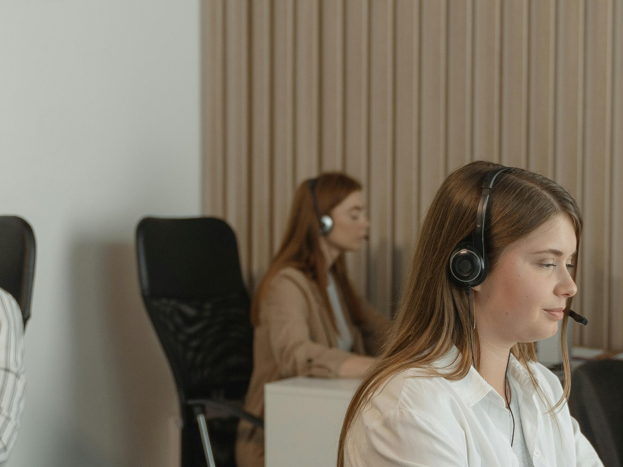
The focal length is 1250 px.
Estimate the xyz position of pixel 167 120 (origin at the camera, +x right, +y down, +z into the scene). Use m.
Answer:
(-0.47, -0.37, 4.12)

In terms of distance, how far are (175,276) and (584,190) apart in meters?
1.20

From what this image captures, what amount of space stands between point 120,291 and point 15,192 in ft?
1.74

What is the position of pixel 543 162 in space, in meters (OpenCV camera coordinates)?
(0.68, -0.21, 3.66)

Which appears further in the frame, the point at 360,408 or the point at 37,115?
the point at 37,115

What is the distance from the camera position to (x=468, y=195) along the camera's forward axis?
5.38ft

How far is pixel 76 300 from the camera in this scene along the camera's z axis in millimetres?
3732

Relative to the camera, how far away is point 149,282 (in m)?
3.52

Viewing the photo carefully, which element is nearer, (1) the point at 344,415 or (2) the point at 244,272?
(1) the point at 344,415

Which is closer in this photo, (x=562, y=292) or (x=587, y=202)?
(x=562, y=292)

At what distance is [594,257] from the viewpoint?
142 inches

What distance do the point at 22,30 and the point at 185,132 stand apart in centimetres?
79

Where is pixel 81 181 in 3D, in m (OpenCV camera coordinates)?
(-0.68, -0.15, 3.76)

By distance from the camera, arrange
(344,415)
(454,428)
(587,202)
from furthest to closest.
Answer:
(587,202) > (344,415) > (454,428)

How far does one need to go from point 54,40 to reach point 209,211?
2.79ft

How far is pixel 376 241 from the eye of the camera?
13.0 ft

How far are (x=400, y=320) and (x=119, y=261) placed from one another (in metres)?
2.32

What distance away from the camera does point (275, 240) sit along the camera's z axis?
4131mm

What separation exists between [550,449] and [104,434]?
92.0 inches

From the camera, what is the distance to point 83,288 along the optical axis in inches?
148

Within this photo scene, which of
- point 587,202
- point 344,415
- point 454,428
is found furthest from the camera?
point 587,202

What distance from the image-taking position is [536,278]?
64.1 inches

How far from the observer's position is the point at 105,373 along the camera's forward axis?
384 centimetres
